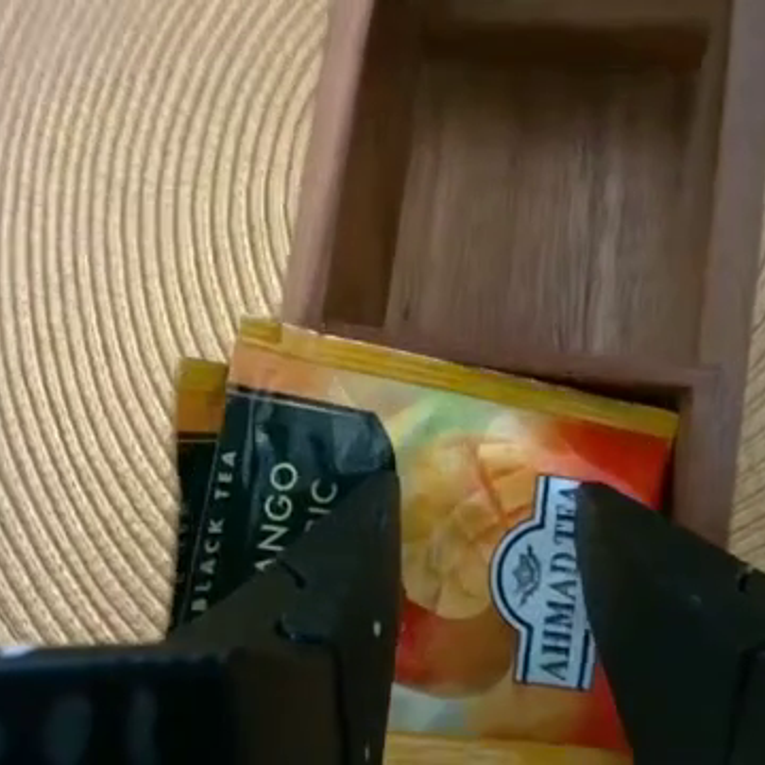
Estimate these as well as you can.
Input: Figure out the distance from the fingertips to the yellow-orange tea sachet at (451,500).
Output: 0.8 cm.
